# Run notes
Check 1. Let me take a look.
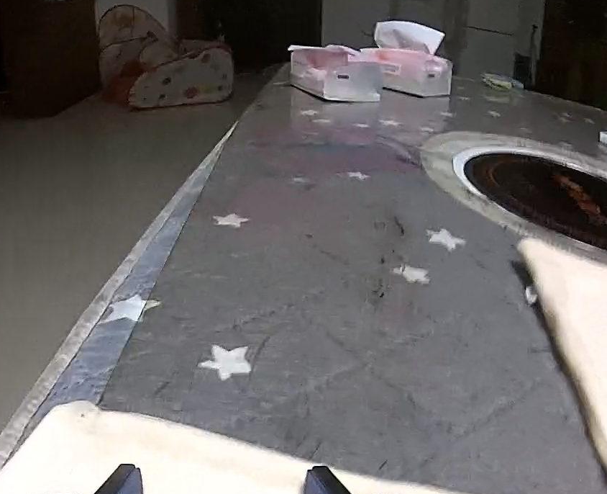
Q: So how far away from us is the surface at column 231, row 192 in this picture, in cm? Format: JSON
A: {"result_cm": 39.7}
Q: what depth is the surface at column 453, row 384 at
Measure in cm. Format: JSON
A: {"result_cm": 22.3}
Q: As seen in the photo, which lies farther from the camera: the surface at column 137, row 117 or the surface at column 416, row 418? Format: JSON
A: {"result": "surface at column 137, row 117"}
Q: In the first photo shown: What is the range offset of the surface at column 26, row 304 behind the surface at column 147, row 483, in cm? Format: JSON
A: {"result_cm": 124.3}
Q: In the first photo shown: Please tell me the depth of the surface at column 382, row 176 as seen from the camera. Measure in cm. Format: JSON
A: {"result_cm": 44.6}
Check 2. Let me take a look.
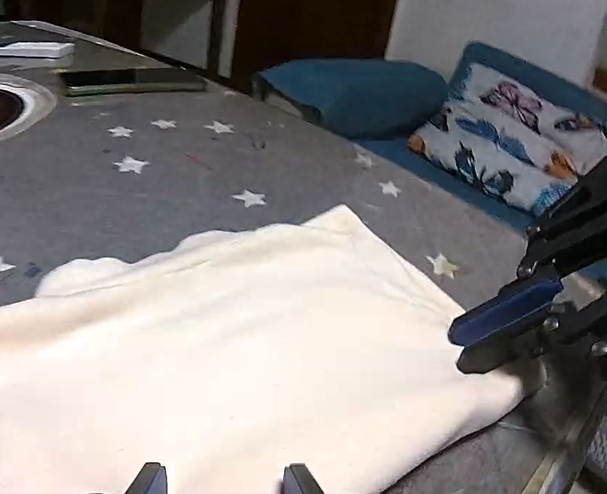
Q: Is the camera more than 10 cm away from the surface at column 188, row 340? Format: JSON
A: {"result": true}
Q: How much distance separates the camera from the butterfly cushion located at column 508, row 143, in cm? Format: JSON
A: {"result_cm": 151.4}
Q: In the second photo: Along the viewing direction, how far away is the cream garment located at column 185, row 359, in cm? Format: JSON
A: {"result_cm": 20.4}
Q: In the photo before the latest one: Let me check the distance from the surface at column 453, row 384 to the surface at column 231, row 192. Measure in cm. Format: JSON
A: {"result_cm": 23.3}
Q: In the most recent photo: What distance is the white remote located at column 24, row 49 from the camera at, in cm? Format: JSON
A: {"result_cm": 67.0}
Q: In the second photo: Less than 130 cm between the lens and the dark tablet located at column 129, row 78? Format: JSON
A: {"result": true}
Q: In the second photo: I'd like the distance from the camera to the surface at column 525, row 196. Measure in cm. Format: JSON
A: {"result_cm": 140.7}
